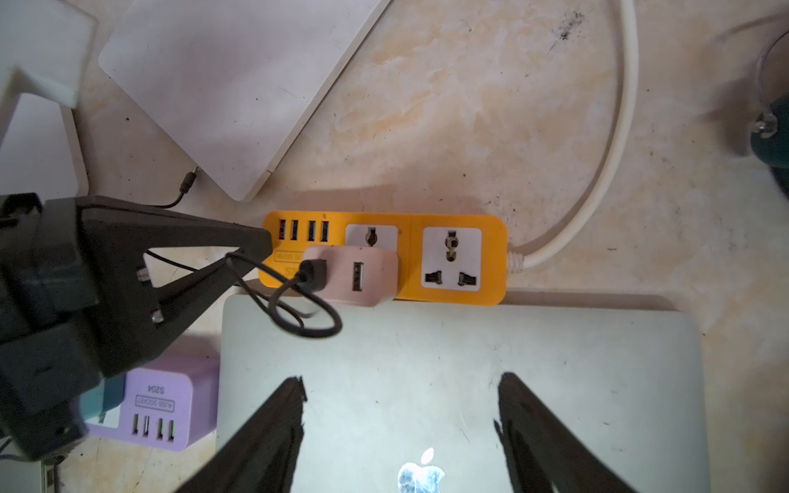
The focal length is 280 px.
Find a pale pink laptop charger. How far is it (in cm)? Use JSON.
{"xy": [355, 275], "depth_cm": 12.7}
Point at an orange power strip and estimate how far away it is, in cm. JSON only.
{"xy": [493, 256], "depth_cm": 15.7}
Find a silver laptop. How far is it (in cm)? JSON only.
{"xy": [469, 341], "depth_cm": 17.1}
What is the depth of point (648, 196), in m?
0.17
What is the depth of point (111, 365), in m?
0.12
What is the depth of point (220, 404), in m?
0.20
